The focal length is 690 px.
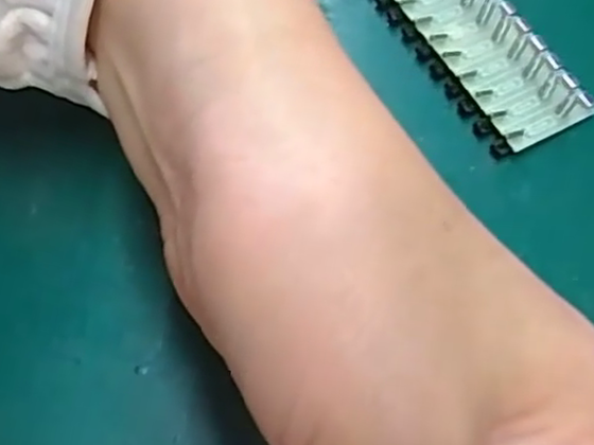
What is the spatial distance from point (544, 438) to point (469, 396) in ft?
0.076

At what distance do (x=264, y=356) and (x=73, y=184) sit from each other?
11.8 centimetres

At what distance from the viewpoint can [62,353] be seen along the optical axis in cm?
18.4

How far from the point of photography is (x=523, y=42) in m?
0.224

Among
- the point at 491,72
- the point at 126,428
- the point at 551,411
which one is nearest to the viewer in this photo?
the point at 551,411

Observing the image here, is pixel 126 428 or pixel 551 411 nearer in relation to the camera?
pixel 551 411

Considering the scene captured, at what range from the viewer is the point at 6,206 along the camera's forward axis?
19.7 centimetres

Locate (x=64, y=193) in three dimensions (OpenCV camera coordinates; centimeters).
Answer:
(-6.7, -0.8, 19.7)

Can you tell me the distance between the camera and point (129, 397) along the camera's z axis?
18.0cm

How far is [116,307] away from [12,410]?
3.7 centimetres

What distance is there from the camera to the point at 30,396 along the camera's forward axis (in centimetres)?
17.9

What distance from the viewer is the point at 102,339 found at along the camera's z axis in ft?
0.610

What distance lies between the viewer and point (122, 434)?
0.176 meters

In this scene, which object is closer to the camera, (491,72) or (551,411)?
(551,411)

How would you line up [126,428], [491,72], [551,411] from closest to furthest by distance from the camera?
[551,411] < [126,428] < [491,72]

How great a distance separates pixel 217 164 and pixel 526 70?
0.143 metres

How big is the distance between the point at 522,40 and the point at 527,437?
148mm

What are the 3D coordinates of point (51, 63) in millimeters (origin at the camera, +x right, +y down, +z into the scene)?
(-58, -38, 162)

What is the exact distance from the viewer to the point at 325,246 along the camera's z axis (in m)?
0.102

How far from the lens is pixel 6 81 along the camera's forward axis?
167 mm

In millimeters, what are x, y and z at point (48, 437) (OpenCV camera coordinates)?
(-64, 55, 174)

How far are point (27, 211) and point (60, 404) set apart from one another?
0.057 metres
